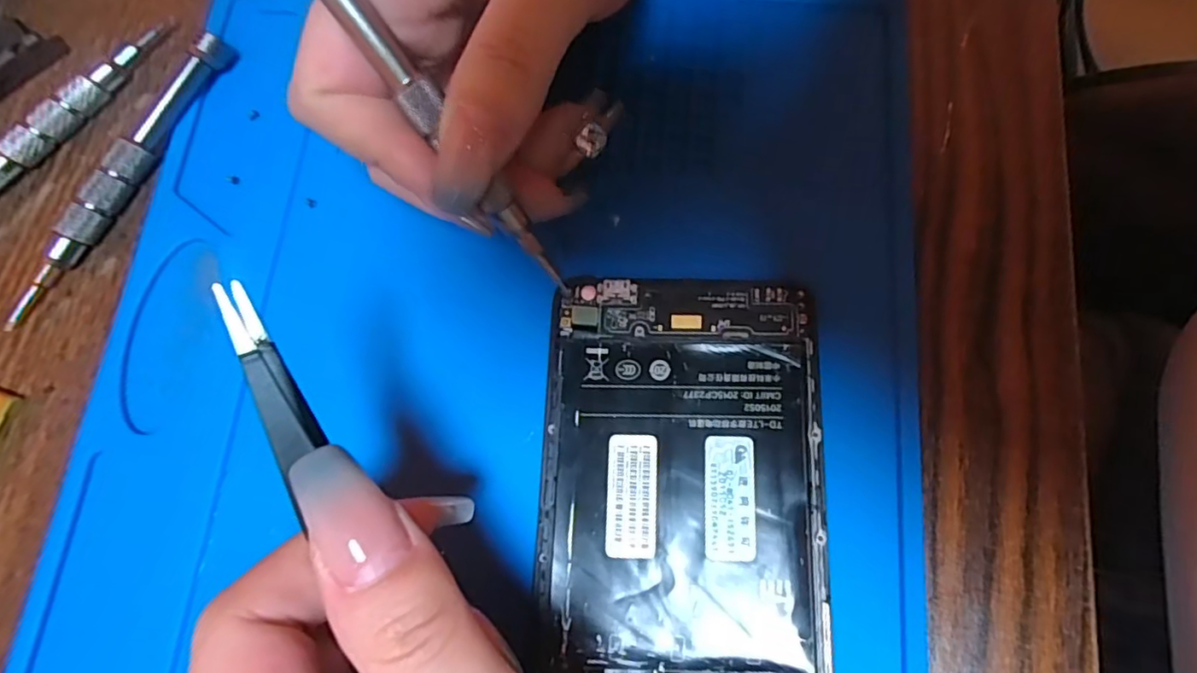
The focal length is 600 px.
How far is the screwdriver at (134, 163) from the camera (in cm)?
18.4
